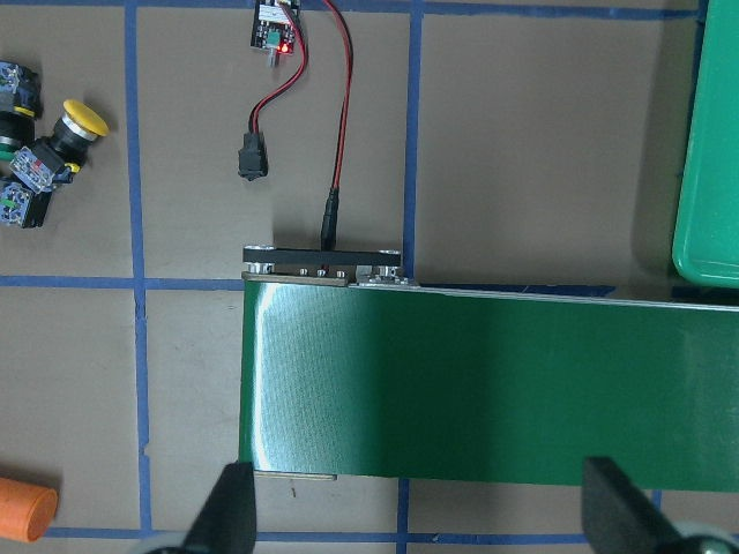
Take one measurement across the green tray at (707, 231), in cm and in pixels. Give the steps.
True size ≈ 21.1 cm
Opposite edges: (706, 28), (706, 284)
Size in pixels = 284 − 28 = 256 px
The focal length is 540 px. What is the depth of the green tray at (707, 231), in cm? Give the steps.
Depth = focal length × true size / size in pixels = 540 × 21.1 / 256 = 44.5 cm
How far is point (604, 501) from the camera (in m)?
0.130
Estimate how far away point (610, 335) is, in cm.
40.7
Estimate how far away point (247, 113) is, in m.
0.456
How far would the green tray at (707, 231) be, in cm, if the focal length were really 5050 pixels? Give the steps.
Depth = focal length × true size / size in pixels = 5050 × 21.1 / 256 = 416.2 cm
